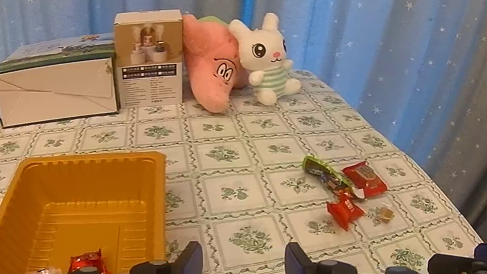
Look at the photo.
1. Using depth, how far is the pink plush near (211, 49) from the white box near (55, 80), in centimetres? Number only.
32.4
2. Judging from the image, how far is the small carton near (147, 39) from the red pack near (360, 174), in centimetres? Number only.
45.5
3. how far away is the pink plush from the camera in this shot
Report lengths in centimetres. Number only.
62.3
